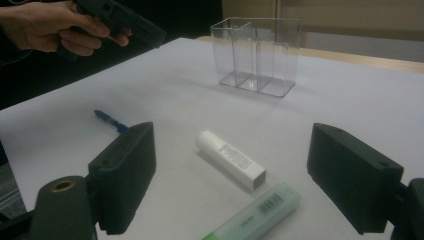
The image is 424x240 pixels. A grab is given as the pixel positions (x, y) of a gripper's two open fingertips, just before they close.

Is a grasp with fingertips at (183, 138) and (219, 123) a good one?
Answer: No

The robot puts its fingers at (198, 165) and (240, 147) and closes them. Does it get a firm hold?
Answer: Yes

